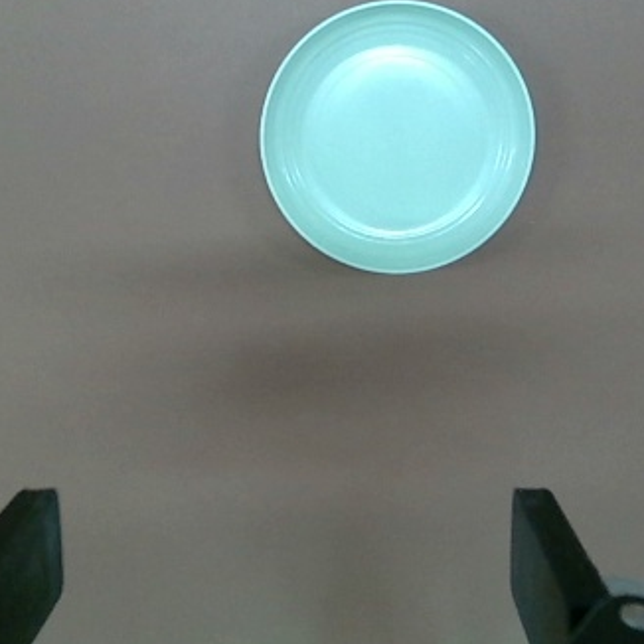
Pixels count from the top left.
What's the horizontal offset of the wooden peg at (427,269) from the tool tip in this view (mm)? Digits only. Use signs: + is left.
not in frame
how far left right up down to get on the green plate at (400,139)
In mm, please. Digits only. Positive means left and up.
-57, 83
